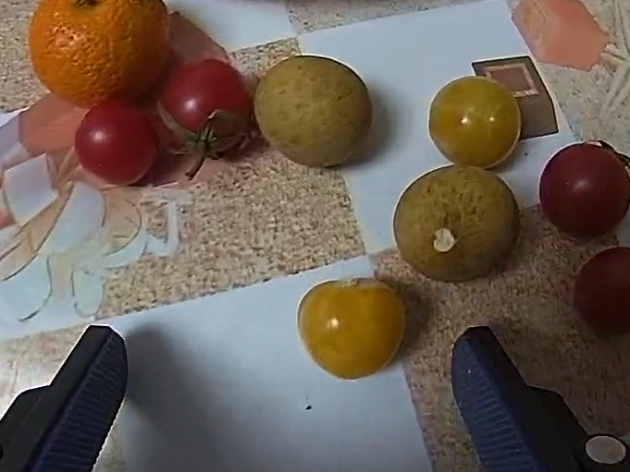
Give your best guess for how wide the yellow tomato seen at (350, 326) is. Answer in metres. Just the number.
0.022

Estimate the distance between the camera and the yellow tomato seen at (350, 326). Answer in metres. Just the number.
0.108

